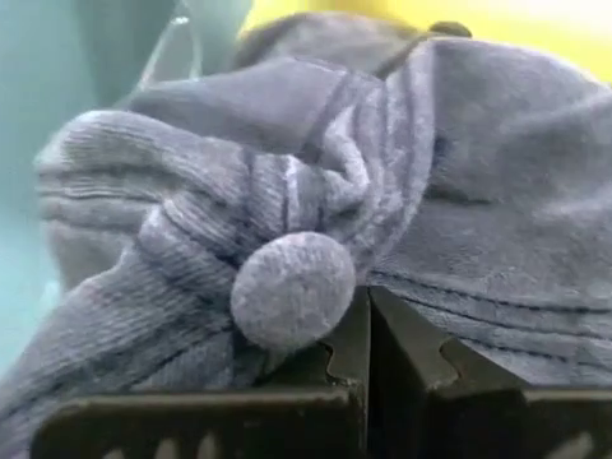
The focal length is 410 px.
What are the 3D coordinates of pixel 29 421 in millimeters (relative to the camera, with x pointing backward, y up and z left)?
(-82, -37, 53)

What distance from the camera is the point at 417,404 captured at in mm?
62

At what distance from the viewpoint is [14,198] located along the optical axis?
0.310 meters

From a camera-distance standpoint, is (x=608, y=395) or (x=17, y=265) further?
(x=17, y=265)

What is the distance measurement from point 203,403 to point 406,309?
59 millimetres

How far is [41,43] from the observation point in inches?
10.74

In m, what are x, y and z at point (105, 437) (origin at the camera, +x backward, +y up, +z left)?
(-0.036, -0.018, 0.017)

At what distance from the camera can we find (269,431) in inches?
1.39

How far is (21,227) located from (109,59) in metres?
0.140

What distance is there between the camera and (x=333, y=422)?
0.035 m

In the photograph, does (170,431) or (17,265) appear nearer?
(170,431)

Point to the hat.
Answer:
(429, 191)

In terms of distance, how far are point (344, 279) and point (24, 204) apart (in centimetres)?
31.5

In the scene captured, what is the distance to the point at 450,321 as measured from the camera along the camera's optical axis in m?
0.108

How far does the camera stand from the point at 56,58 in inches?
11.05

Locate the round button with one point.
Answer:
[293,292]

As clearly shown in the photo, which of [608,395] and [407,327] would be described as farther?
[407,327]

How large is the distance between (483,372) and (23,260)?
339 millimetres

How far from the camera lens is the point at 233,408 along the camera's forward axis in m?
0.035
